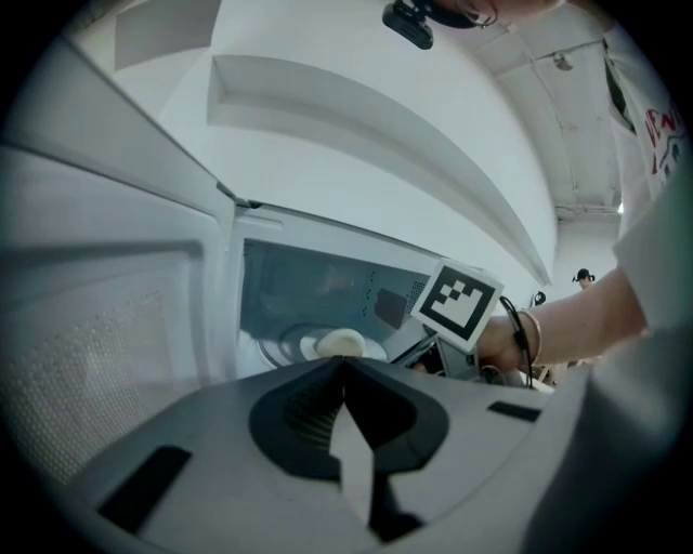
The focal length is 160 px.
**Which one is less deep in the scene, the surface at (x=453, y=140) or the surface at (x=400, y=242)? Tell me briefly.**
The surface at (x=400, y=242) is the nearer one.

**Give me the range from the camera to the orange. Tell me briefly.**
The camera can't see the orange from here.

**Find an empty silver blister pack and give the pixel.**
This image doesn't seem to have an empty silver blister pack in it.

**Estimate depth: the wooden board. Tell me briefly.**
I can't answer that: there isn't a wooden board in the photo.

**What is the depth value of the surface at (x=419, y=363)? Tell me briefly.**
Estimated at 15.5 cm.

